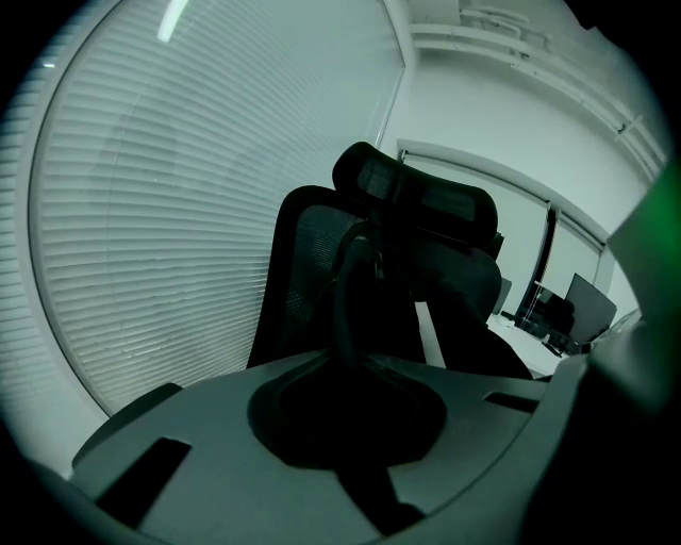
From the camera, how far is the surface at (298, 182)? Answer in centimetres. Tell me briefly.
About 50.7 centimetres.
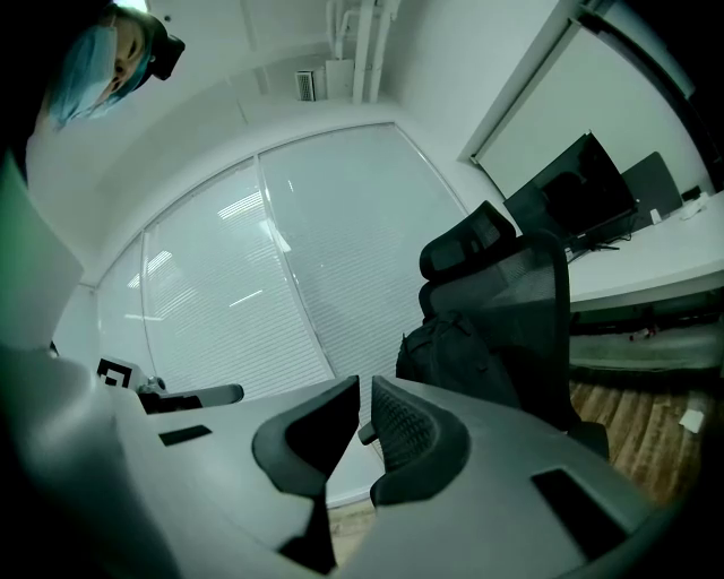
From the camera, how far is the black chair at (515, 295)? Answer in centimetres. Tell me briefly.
About 39.7 centimetres.
